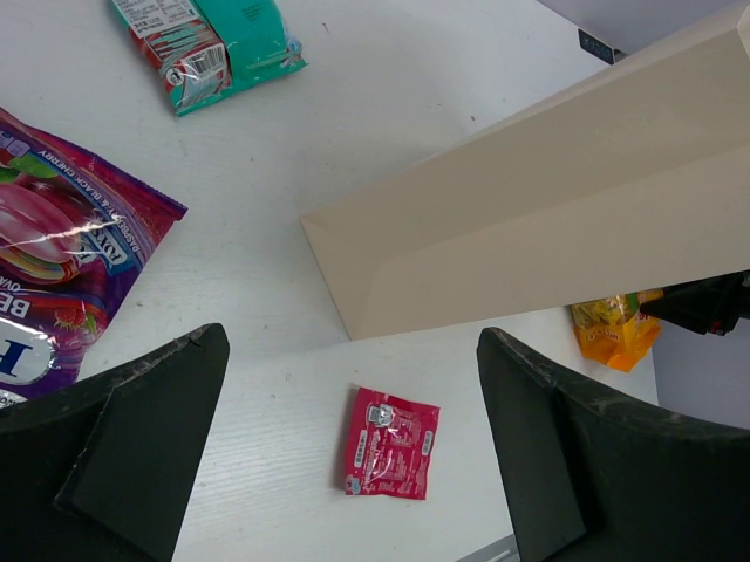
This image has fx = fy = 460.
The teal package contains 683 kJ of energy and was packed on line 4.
Question: What lateral offset separates the small pink-red packet located at column 390, row 444 from the gripper's fingertips? [mm]
Answer: 27 right

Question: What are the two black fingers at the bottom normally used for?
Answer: Gripping and lifting objects

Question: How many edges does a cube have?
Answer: A cube has 12 edges.

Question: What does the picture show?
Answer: Black gripper fingers are over a white table with a purple bag, a teal package, a small red packet, an orange packet and a large beige panel-like object.

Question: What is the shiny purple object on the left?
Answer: Bag

Question: Give the depth of the small pink-red packet located at column 390, row 444 relative to the camera. [mm]
Answer: 419

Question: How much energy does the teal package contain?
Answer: The teal package contains 683 kJ of energy.

